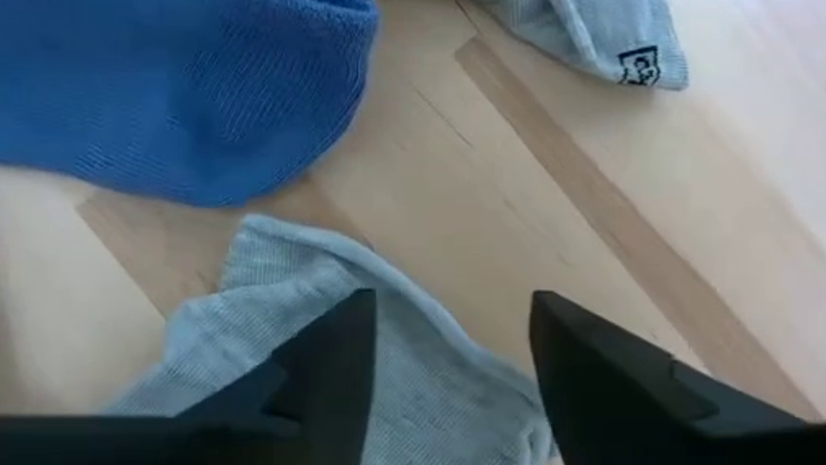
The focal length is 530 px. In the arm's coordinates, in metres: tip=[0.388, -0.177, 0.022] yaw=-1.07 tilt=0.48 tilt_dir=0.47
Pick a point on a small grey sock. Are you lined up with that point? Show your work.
Small grey sock: at (419, 387)
Spot straight below the gripper: (453, 310)
Gap right in the picture ~ -0.007 m
Gap up in the picture ~ -0.018 m
Picture right, in the arm's axes = (cos(yaw), sin(yaw)) = (cos(-1.07), sin(-1.07)) = (0.480, -0.877)
Picture up, in the arm's axes = (-sin(yaw), cos(yaw)) = (0.877, 0.480)
Move = gap right * picture right + gap up * picture up = -0.007 * (0.480, -0.877) + (-0.018) * (0.877, 0.480) = (-0.019, -0.003) m
Goal = tip + move = (0.388, -0.177) + (-0.019, -0.003) = (0.369, -0.180) m
Length of the move = sqrt((-0.019)**2 + (-0.003)**2) = 0.019 m
Lined up (within 0.02 m)? 0.019 < 0.02, so yes
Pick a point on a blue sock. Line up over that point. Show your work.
Blue sock: at (125, 67)
Spot straight below the gripper: (453, 310)
Gap right in the picture ~ -0.063 m
Gap up in the picture ~ 0.046 m
Picture right, in the arm's axes = (cos(yaw), sin(yaw)) = (cos(-1.07), sin(-1.07)) = (0.480, -0.877)
Picture up, in the arm's axes = (-sin(yaw), cos(yaw)) = (0.877, 0.480)
Move = gap right * picture right + gap up * picture up = -0.063 * (0.480, -0.877) + 0.046 * (0.877, 0.480) = (0.010, 0.077) m
Goal = tip + move = (0.388, -0.177) + (0.010, 0.077) = (0.398, -0.100) m
Length of the move = sqrt(0.010**2 + 0.077**2) = 0.078 m
Already lined up (within 0.02 m)? 0.078 >= 0.02, so no
